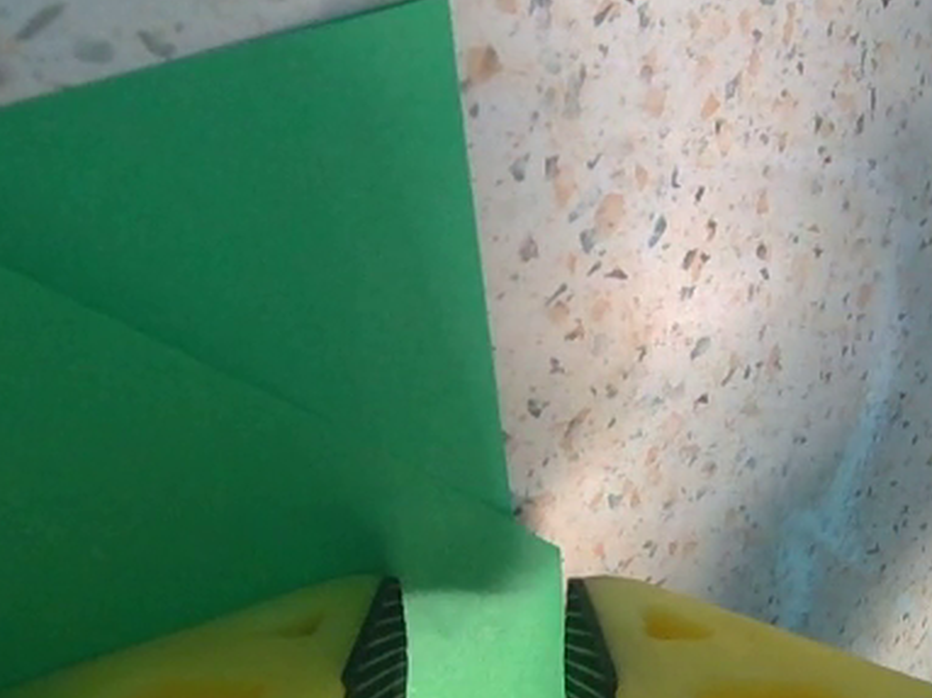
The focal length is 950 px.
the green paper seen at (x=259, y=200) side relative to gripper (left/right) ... Left
